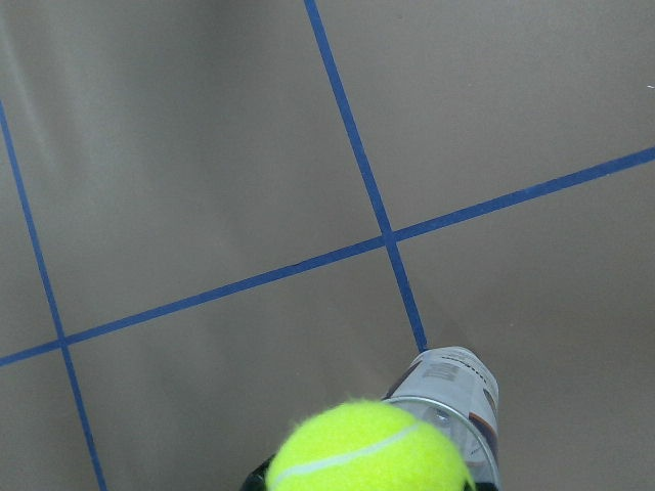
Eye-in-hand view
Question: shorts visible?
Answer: No.

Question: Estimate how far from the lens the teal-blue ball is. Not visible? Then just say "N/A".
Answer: N/A

Question: Any ball in view?
Answer: Yes.

